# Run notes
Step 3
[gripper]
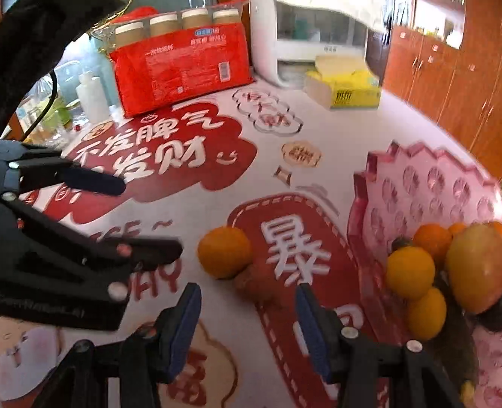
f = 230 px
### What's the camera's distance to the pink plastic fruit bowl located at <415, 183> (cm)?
approx. 18.3 cm

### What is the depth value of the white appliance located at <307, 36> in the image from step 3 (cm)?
approx. 36.7 cm

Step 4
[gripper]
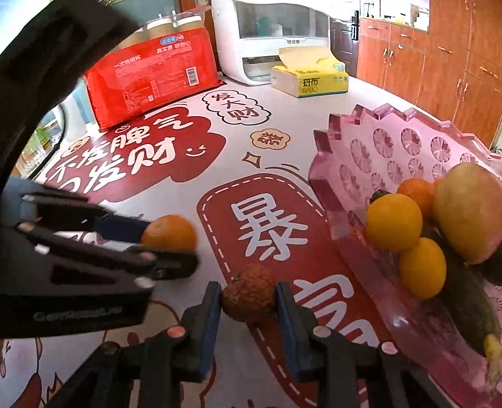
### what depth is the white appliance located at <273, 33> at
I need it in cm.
approx. 38.4 cm

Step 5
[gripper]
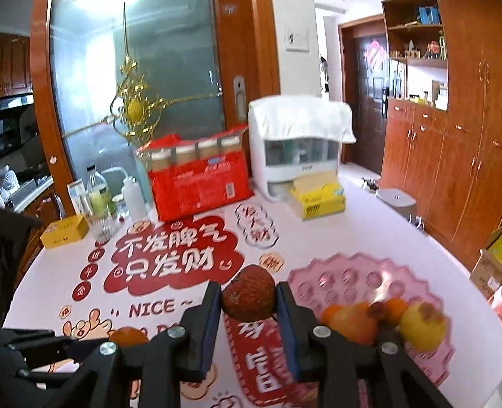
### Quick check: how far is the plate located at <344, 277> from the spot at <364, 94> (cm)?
approx. 314.1 cm

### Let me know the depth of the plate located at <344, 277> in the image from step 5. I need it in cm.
approx. 33.8 cm

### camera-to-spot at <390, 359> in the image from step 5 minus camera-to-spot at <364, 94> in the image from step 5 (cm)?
approx. -257.1 cm

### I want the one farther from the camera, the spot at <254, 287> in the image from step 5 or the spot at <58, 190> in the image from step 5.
the spot at <58, 190> in the image from step 5

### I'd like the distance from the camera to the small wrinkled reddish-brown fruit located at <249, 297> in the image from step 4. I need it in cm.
approx. 10.2 cm

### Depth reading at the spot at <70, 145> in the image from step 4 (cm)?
approx. 38.4 cm

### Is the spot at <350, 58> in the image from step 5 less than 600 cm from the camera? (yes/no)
yes

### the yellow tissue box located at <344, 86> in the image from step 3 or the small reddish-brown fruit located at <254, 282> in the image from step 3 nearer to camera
the small reddish-brown fruit

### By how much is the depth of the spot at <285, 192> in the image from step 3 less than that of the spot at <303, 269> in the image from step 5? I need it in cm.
9.9 cm

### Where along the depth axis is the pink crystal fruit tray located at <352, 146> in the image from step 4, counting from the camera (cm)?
approx. 16.3 cm

